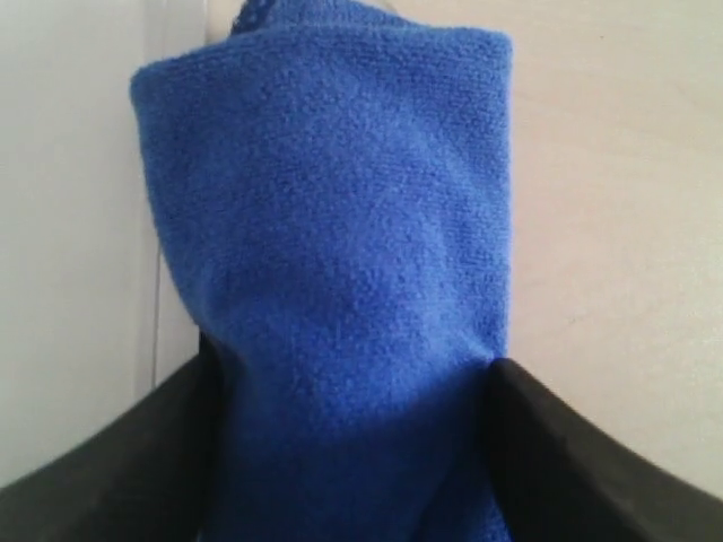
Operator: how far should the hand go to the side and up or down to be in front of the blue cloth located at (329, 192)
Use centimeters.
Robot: left by 0.5; up by 4.5
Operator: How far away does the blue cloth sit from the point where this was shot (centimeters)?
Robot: 10.6
